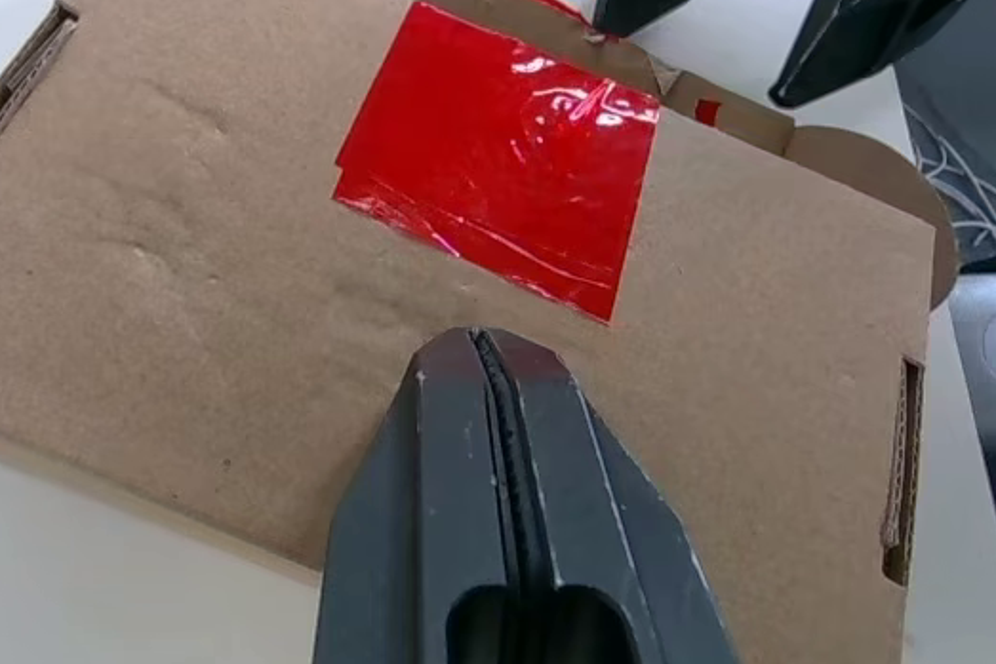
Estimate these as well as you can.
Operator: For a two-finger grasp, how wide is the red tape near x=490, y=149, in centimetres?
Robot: Approx. 4.5 centimetres.
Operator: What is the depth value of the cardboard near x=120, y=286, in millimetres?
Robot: Approx. 98 millimetres.
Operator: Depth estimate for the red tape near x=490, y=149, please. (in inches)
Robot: Approx. 4.6 inches.
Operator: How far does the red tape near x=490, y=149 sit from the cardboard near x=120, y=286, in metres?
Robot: Approx. 0.058 metres.
